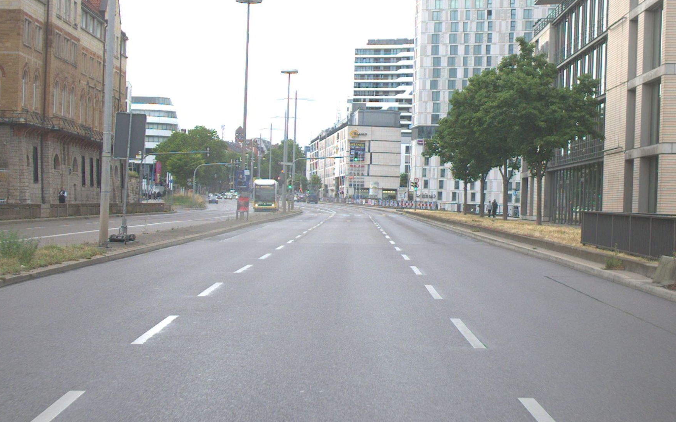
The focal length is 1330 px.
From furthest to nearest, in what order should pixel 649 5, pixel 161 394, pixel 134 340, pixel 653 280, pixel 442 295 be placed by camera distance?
1. pixel 649 5
2. pixel 653 280
3. pixel 442 295
4. pixel 134 340
5. pixel 161 394

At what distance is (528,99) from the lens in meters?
63.5

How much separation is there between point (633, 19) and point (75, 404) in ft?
217

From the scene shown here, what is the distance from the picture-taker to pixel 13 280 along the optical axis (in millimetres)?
20214

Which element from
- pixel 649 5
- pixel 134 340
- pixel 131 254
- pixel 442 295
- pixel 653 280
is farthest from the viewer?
pixel 649 5

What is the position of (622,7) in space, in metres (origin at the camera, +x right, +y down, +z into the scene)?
(16.07, -11.43, 74.70)

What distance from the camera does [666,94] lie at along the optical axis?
217 ft

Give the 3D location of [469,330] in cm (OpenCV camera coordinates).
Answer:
(143, 130, 1443)

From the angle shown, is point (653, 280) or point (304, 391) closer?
point (304, 391)

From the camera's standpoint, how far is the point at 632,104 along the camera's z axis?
71362mm

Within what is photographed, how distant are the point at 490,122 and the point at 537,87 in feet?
51.6

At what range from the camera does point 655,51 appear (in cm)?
6618

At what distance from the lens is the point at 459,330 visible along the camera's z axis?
48.2 ft

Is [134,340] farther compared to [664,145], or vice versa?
[664,145]

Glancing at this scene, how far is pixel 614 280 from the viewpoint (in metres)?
23.4

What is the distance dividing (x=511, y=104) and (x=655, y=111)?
26.2 feet

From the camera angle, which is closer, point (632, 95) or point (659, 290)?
point (659, 290)

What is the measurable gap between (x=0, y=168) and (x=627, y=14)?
123 ft

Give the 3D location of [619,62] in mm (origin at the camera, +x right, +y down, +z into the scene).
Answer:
(16017, -8423, 75442)

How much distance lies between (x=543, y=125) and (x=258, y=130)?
16.6 m

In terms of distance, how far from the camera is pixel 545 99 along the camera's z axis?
215ft

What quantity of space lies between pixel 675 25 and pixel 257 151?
2368cm

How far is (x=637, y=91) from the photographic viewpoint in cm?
7051
